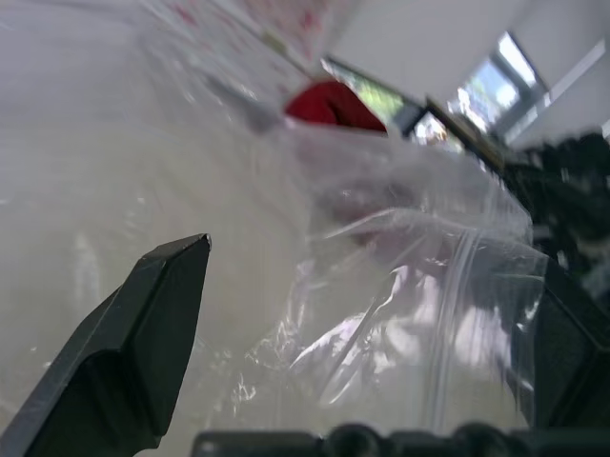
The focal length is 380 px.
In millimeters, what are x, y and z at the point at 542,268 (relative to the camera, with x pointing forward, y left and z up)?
(86, -55, -9)

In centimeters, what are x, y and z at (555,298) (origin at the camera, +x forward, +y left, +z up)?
(7.8, -5.2, -1.4)

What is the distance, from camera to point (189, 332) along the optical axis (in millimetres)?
88

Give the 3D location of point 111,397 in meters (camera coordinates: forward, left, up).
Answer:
(0.064, 0.033, -0.029)

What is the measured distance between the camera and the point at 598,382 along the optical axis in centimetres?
6.8

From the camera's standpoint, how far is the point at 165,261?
0.079m

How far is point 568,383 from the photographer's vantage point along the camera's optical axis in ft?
0.236

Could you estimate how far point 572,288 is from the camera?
0.263 feet

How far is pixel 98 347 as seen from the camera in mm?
61

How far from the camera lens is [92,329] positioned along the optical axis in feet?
0.215

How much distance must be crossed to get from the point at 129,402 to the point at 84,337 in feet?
0.047

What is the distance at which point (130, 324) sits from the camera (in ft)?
0.213

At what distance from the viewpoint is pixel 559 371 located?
74 mm
